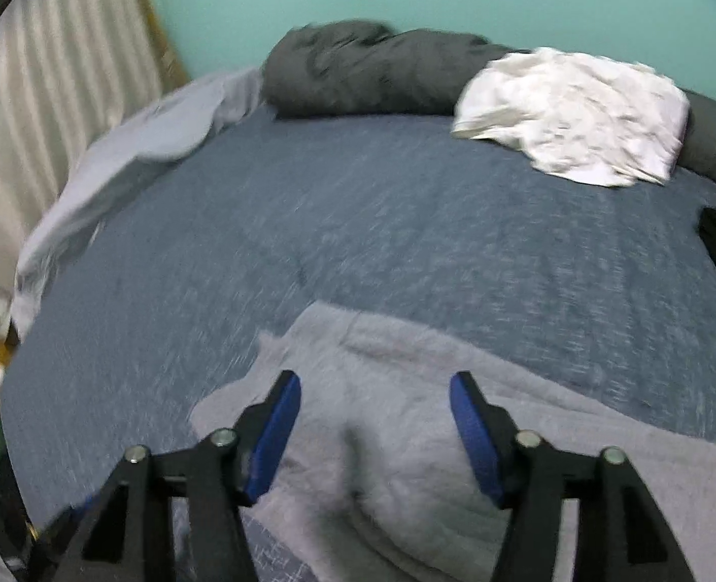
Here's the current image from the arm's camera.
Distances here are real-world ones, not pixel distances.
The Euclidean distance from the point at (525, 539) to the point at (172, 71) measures 198.9cm.
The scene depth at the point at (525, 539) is 3.9cm.
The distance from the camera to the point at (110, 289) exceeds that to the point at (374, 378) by 17.4cm.
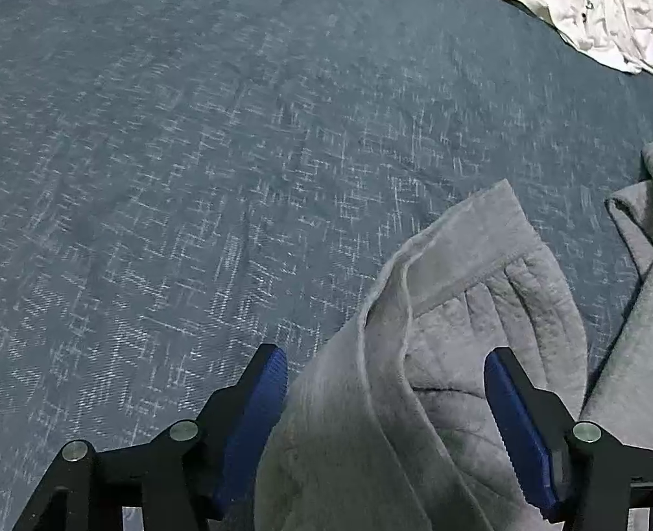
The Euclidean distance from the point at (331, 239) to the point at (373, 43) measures 24.0cm.
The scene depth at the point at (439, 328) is 19.4cm.
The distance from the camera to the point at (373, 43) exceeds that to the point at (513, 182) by 6.9cm.
